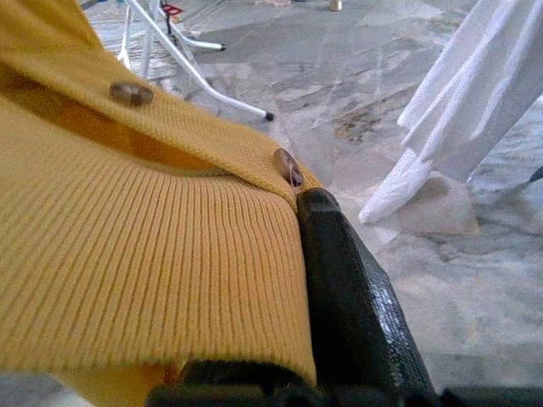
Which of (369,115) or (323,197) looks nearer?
(323,197)

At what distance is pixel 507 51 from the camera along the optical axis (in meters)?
0.521

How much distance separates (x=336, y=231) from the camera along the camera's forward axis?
67 mm

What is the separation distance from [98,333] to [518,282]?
969mm

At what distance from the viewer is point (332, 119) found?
118.2 cm

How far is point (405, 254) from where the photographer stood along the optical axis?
33.33 inches

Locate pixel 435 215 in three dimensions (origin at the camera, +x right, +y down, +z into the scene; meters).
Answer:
(0.437, 0.039, 0.907)

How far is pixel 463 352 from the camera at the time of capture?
2.337ft

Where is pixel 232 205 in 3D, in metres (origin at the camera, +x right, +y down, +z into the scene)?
(-0.008, 0.001, 0.068)

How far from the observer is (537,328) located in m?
0.739

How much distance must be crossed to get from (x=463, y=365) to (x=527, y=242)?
375mm

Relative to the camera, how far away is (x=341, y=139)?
1.119 m

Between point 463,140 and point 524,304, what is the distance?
1.380ft

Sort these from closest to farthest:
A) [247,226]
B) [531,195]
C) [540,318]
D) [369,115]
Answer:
[247,226]
[540,318]
[531,195]
[369,115]

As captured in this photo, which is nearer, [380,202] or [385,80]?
[380,202]

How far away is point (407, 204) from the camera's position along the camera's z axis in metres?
0.932

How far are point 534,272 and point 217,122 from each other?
38.39 inches

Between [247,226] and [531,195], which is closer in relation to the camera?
[247,226]

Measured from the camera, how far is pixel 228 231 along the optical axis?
0.204ft

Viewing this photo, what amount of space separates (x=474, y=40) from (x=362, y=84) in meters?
0.818

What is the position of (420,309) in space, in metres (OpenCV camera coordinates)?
(0.335, 0.244, 0.766)

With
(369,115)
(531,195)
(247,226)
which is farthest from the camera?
(369,115)

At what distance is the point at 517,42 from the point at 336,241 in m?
0.626
